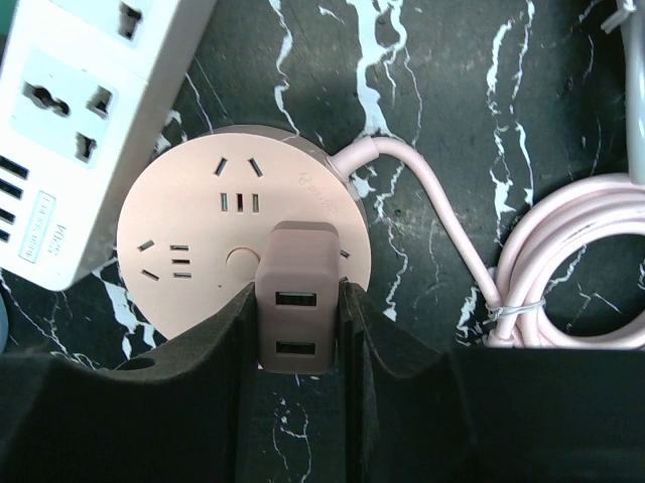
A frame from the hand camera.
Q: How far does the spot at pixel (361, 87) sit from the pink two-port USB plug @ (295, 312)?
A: 3.9 in
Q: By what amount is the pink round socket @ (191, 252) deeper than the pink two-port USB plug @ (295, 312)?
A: 1.6 in
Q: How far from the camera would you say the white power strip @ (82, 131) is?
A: 5.8 in
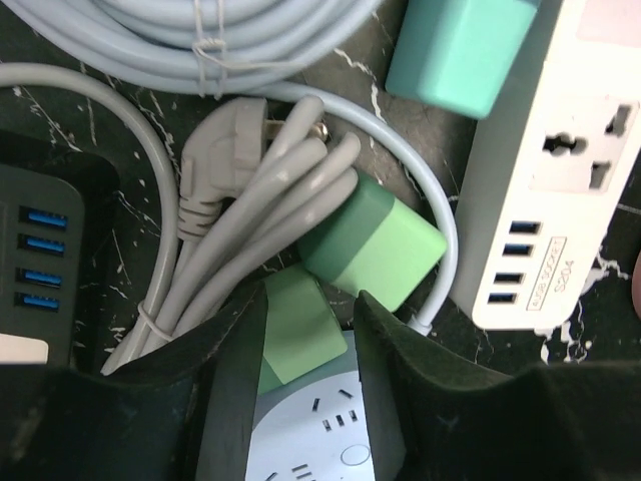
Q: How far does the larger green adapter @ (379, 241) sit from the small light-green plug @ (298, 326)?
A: 1.8 in
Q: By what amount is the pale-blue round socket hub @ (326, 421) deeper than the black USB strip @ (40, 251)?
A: 1.9 in
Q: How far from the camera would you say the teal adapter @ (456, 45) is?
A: 4.3 in
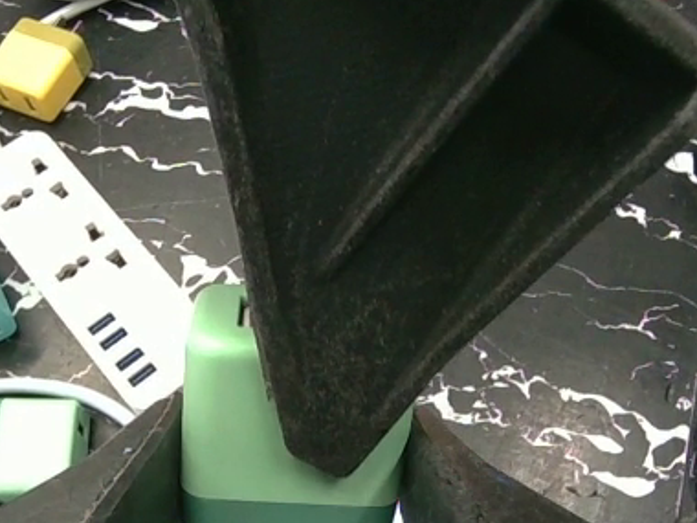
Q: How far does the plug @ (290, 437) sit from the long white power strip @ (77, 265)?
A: 9.5 in
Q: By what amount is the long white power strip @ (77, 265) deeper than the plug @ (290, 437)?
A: 8.3 in
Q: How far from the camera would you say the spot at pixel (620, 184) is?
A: 3.2 in
